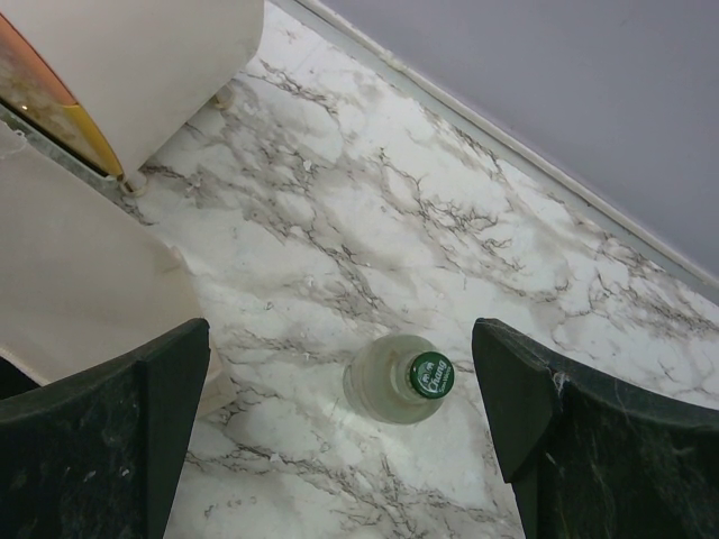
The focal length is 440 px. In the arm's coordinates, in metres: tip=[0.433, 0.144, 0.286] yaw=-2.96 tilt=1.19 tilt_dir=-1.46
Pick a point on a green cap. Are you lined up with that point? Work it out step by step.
Green cap: at (433, 375)
Spot straight below the gripper: (297, 379)
Offset right in the image ≈ 0.067 m
Offset up in the image ≈ -0.009 m
Image right, in the arm's axes = (cos(yaw), sin(yaw)) = (cos(-2.96), sin(-2.96)) = (-0.984, -0.181)
Image up, in the arm's axes = (-sin(yaw), cos(yaw)) = (0.181, -0.984)
Move = offset right × image right + offset up × image up = 0.067 × (-0.984, -0.181) + (-0.009) × (0.181, -0.984) = (-0.068, -0.003) m
New position = tip + move = (0.433, 0.144) + (-0.068, -0.003) = (0.365, 0.141) m
Length of the move = √((-0.068)² + (-0.003)²) = 0.068 m
Lined up (within 0.02 m)? 0.068 ≥ 0.02, so no
